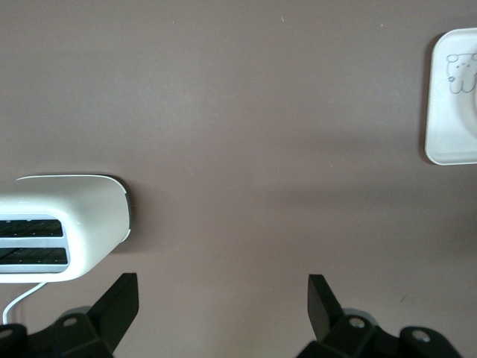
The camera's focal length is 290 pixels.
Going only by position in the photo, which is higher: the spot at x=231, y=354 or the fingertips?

the fingertips

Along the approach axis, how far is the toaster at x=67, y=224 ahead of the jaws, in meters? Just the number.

0.224

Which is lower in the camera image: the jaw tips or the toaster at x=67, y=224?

the jaw tips

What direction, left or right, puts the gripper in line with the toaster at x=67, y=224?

left

